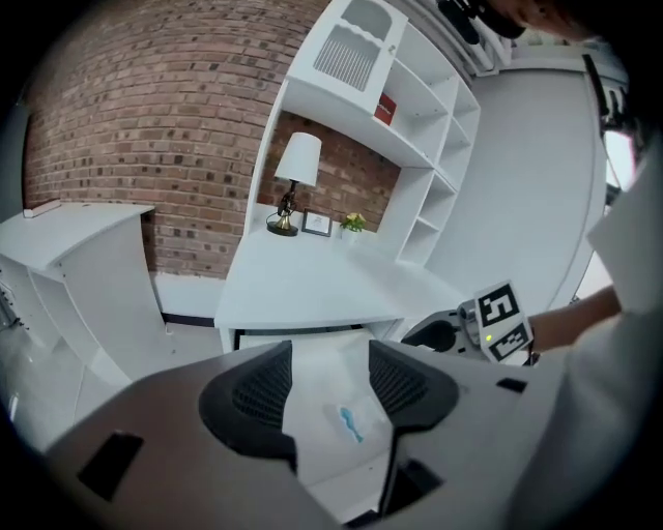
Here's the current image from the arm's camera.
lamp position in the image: (294,171)
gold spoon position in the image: not found
